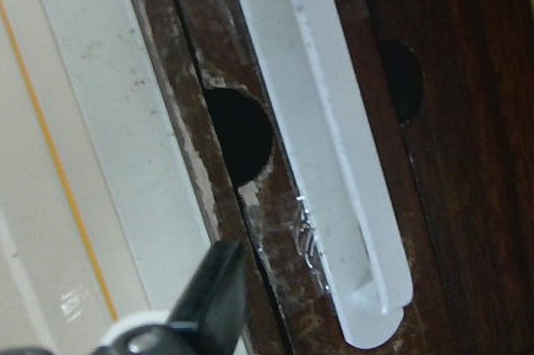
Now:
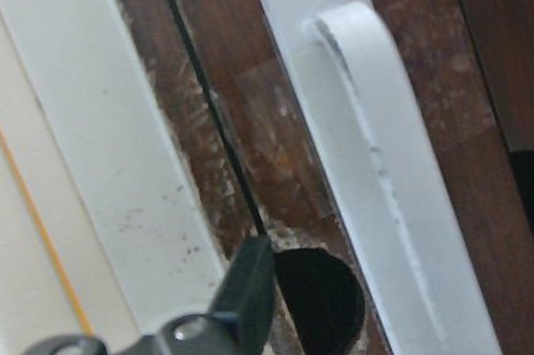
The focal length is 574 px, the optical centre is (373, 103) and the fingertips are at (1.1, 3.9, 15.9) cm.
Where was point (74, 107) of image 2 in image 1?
out of view
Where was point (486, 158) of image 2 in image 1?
[363, 40]
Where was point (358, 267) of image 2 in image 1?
[269, 106]
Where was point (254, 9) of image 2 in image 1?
out of view
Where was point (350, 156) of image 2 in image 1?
[269, 17]
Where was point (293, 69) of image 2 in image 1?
out of view
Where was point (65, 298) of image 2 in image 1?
[34, 114]
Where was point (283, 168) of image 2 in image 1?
[216, 22]
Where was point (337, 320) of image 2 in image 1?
[251, 146]
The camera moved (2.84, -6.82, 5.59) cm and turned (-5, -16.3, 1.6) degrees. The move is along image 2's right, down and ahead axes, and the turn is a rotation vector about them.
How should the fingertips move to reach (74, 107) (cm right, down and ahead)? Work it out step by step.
Match in image 1: out of view, so can't triangulate
Estimated depth ~ 15.7 cm
Right of the camera = (x - centre x) * depth / focal length = (74 - 373) * 15.7 / 574 = -8.2 cm
Down from the camera = (y - centre y) * depth / focal length = (107 - 103) * 15.7 / 574 = 0.1 cm
From the fingertips = (right, down, depth) - fingertips = (-8.2, 0.1, 15.7) - (1.1, 3.9, 15.9) = (-9.3, -3.8, -0.2) cm
Between the fingers? no
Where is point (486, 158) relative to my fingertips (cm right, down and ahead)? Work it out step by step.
Match in image 1: (363, 40)
Lens distortion: small
With the camera's turn undone = (363, 40) rotated by (5, 16.3, -1.6) degrees = (529, -17)
Parallax in y = -17 - 158 = -175 px
Pixels from centre = -17 - 103 = -120 px
Depth = (focal length * move down - pixels from centre * move ahead) / parallax = (574 * (-6.82) - (-120) * 5.59) / (-175) = (-3914.68 - (-670.8)) / (-175) = -3243.88 / (-175) = 18.5 cm
Right of the camera = (x - centre x) * depth / focal length = (486 - 373) * 18.5 / 574 = 3.6 cm
Down from the camera = (y - centre y) * depth / focal length = (158 - 103) * 18.5 / 574 = 1.8 cm
From the fingertips = (right, down, depth) - fingertips = (3.6, 1.8, 18.5) - (1.1, 3.9, 15.9) = (2.5, -2.1, 2.6) cm
Between the fingers? no
